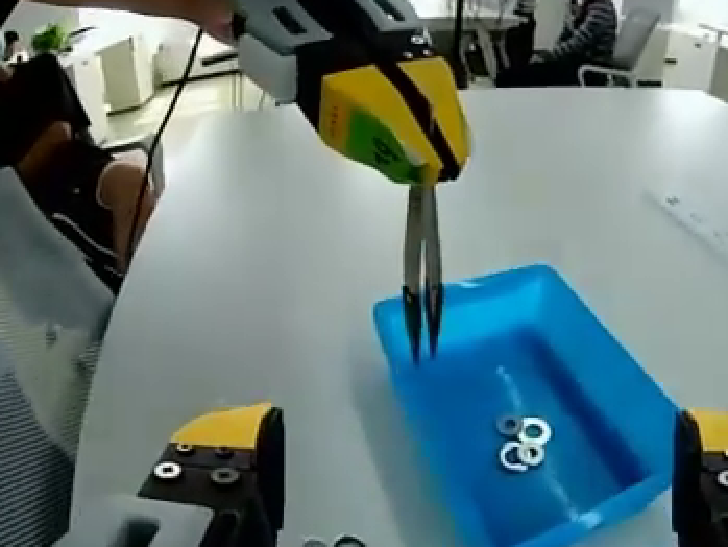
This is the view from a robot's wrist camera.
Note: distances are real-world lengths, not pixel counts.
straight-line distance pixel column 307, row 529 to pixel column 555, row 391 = 6.7 inches.
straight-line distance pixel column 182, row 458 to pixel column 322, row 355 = 7.2 inches.
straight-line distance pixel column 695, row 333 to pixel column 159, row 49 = 188.9 inches.
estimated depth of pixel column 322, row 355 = 11.9 inches.
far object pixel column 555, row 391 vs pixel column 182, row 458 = Pixel column 555, row 391.
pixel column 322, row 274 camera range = 14.7 inches.
